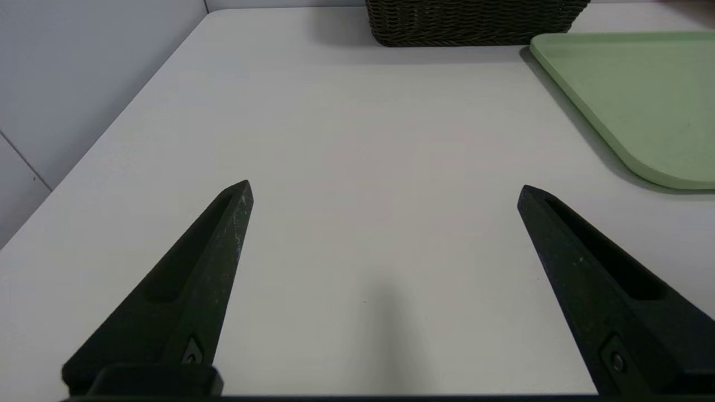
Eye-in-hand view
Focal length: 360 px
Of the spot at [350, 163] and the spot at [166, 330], the spot at [350, 163] is lower.
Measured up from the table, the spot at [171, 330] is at 11.1 centimeters.
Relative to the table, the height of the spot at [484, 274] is 0.0 centimeters.
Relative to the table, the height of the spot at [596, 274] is 10.2 centimeters.
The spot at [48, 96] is 4.1 centimeters above the table.
